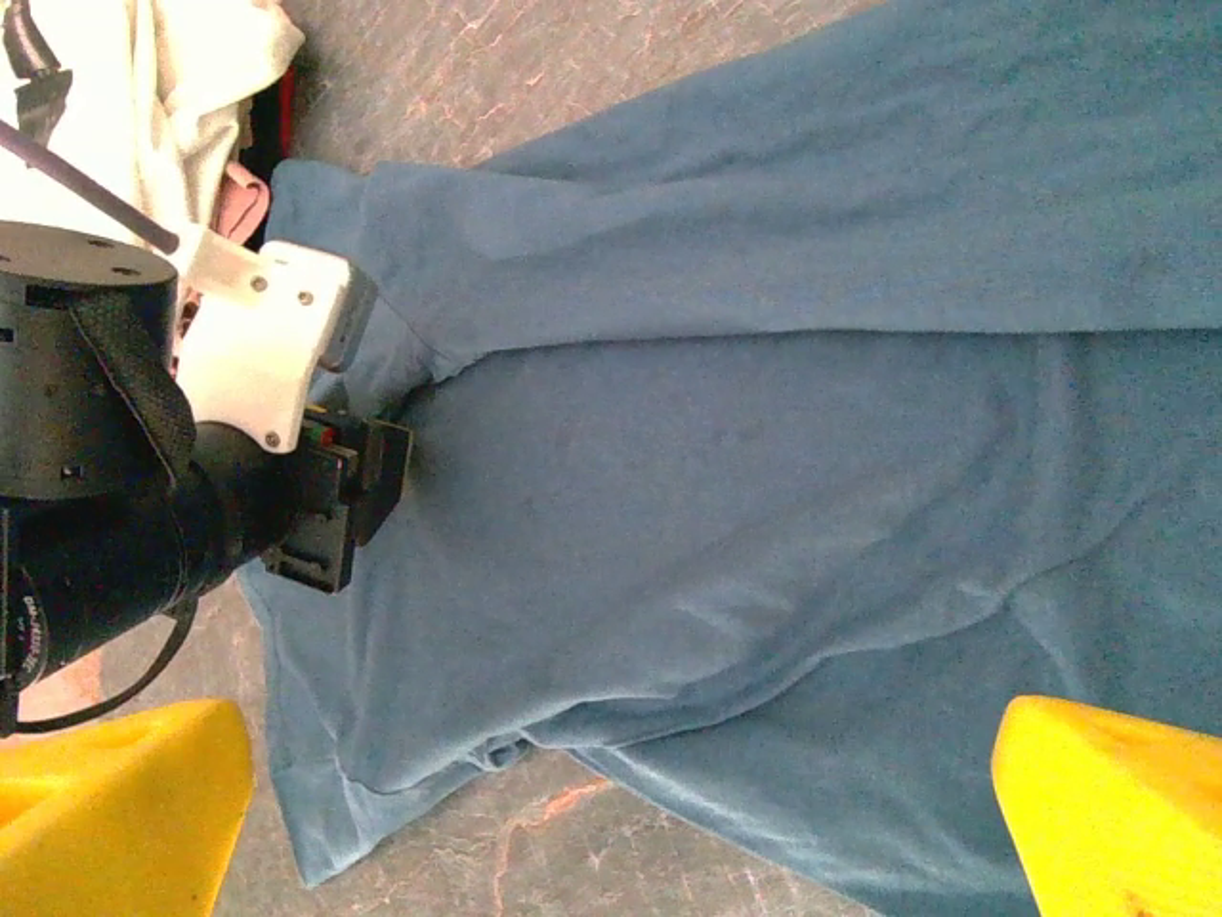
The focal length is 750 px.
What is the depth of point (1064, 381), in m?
0.201
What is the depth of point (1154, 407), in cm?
18.8
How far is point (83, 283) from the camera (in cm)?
17.7
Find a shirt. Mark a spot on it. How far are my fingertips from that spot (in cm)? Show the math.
Where the fingertips would meet: at (621, 733), depth ≈ 9.3 cm
Shirt: at (762, 476), depth ≈ 25.5 cm
Forward = object depth − fingertip depth = 25.5 − 9.3 = 16.2 cm
Right of the fingertips ≈ 4.9 cm
Down from the fingertips ≈ -2.7 cm
Straight-line distance = √(forward² + right² + down²) = √(16.2² + 4.9² + (-2.7)²) = 17.1 cm
